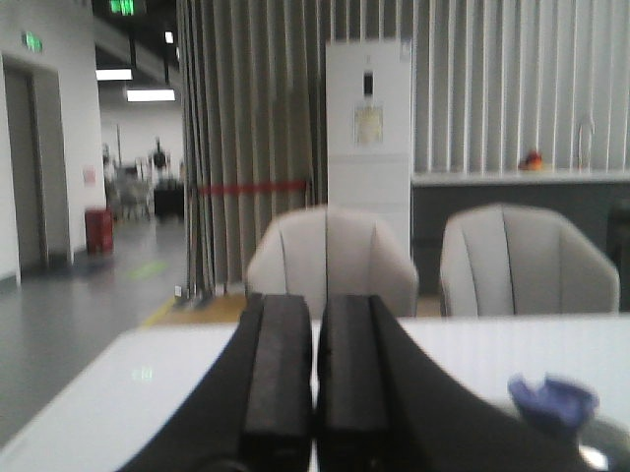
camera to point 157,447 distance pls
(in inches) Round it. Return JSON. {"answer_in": 3}
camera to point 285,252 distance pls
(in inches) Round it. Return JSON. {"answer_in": 53}
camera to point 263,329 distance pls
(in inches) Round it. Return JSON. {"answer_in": 4}
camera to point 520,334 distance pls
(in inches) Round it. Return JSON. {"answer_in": 33}
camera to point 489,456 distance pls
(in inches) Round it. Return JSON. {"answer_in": 3}
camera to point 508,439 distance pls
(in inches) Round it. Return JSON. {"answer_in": 3}
